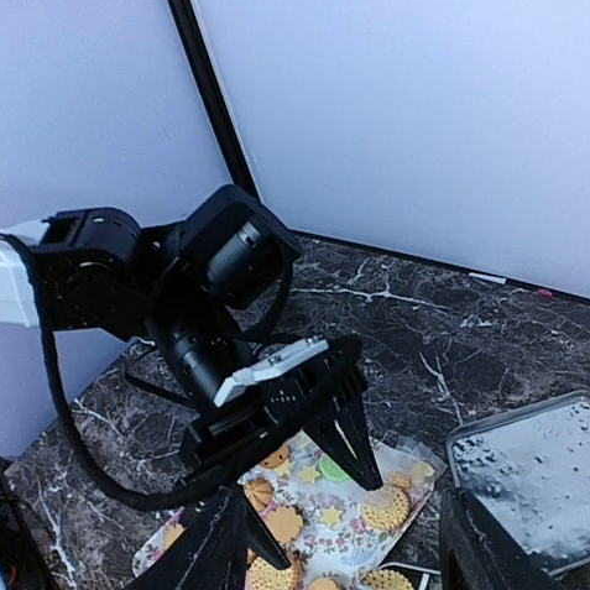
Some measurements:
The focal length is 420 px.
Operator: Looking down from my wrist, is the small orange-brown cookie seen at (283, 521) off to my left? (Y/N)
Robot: Y
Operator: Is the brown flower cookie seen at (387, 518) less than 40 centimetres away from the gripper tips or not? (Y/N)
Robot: Y
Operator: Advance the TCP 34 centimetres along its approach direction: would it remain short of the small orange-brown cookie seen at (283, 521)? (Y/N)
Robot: N
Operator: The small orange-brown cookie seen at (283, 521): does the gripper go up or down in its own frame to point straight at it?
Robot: down
